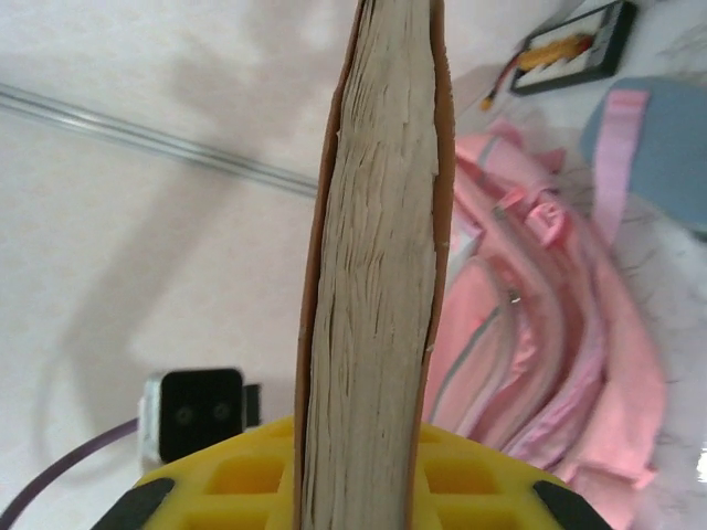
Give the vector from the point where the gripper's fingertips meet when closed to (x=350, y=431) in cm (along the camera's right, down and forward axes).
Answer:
(-0.1, -1.5, -3.6)

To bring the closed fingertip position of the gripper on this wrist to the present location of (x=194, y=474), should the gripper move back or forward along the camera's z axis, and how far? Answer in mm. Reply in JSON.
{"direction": "back", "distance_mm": 28}

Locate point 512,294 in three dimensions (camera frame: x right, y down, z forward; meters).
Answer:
(0.139, 0.022, 0.380)

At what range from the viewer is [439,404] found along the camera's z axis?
43.8 centimetres

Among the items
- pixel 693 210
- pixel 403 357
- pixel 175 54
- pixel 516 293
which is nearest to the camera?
pixel 403 357

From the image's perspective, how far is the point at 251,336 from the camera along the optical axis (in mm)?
820

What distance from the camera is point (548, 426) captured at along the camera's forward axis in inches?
12.88

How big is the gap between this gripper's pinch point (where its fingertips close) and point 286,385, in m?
0.768

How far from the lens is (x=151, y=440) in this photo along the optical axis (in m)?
0.195

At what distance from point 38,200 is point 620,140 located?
0.833m

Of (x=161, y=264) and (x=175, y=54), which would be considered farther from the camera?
(x=161, y=264)

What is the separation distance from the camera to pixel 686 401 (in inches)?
11.58

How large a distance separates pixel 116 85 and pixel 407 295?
30.23 inches

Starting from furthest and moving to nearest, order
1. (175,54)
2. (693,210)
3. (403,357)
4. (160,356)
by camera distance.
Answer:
1. (160,356)
2. (175,54)
3. (693,210)
4. (403,357)

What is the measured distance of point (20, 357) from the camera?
662 millimetres

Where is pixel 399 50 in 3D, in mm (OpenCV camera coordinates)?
(7, -32, 62)

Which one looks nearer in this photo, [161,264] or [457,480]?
[457,480]

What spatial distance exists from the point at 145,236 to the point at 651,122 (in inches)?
29.79

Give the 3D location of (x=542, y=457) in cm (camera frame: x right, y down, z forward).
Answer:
(14.4, 14.4, 32.8)

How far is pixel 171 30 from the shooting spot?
0.554m

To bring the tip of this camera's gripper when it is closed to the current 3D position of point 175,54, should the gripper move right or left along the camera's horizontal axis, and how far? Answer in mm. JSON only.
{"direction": "left", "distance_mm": 246}

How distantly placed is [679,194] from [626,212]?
2.94 inches

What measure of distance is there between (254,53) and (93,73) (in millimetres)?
265

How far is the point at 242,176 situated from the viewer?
879 millimetres

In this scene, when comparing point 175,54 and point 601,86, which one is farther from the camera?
point 175,54

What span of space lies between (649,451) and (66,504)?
759mm

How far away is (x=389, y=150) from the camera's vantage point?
0.061m
